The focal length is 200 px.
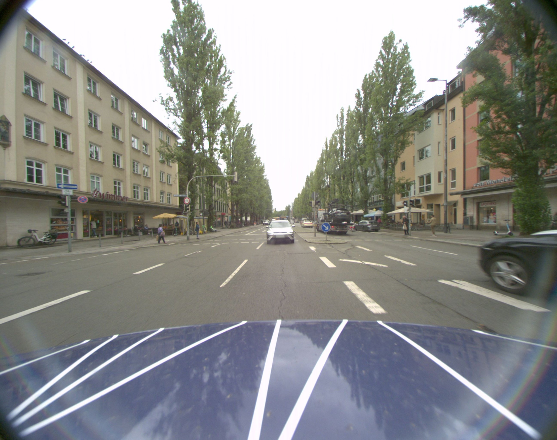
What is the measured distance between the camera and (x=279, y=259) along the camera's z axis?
8065 millimetres

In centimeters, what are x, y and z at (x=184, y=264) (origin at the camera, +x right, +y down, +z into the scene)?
(-380, 170, 783)

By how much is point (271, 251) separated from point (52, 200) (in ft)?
53.0

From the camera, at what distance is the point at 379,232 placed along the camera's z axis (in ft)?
72.4

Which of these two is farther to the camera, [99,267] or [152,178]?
[152,178]

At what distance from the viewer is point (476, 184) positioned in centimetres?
1925

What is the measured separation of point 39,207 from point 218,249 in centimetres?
1408

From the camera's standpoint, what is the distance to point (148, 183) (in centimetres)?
2571

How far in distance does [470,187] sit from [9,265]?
3547 cm

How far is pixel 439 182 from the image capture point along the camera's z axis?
2528cm

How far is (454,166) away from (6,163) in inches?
1581

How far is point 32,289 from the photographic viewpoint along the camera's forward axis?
5261mm

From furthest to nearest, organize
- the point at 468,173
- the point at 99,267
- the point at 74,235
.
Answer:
the point at 468,173 > the point at 74,235 > the point at 99,267

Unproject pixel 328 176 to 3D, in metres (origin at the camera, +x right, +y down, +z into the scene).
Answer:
(16.07, -14.91, 64.05)

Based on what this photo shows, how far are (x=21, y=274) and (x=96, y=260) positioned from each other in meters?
2.43

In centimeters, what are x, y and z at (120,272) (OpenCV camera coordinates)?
(-555, 175, 680)

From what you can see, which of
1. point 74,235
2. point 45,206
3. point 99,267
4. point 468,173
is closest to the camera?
point 99,267

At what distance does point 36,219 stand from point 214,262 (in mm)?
15669

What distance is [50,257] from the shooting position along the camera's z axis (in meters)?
10.2

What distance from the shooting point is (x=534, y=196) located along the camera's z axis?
11781mm

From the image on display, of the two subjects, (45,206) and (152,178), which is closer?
(45,206)

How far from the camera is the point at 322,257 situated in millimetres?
8308

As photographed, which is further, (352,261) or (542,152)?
(542,152)
